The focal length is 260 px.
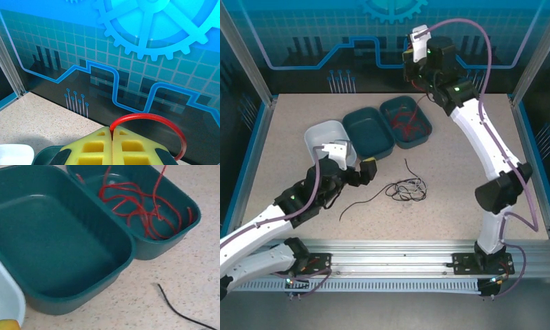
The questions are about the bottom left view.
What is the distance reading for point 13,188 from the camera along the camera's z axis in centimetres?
44.6

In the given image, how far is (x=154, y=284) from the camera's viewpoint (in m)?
0.414

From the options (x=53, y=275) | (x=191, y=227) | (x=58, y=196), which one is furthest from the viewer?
(x=58, y=196)

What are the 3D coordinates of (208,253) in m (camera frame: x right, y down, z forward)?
(0.189, 0.012, 0.482)

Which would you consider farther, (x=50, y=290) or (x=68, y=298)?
(x=50, y=290)

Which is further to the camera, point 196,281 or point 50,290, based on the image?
point 196,281

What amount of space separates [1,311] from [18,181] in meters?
0.214

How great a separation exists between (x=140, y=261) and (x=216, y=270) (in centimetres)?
14.7

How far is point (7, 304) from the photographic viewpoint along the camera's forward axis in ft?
1.082

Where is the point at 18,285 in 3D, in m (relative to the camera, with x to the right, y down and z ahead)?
(-0.100, 0.042, 0.305)

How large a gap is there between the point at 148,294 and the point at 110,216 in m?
0.133

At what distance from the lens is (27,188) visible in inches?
18.18

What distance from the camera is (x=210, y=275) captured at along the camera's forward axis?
44.8 cm

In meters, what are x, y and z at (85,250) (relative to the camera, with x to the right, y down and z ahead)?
(-0.038, 0.004, 0.427)

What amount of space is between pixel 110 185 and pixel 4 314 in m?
0.318

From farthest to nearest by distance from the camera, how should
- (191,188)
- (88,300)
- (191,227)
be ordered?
(191,188)
(191,227)
(88,300)

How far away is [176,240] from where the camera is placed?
40.6 cm

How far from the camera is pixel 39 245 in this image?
0.417 m

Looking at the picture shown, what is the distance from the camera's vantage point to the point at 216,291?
42.8 cm

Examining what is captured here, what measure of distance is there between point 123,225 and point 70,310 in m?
0.140

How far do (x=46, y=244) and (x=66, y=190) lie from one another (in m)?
0.099

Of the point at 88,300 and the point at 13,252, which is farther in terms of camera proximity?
the point at 13,252

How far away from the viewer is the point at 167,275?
43.1 cm
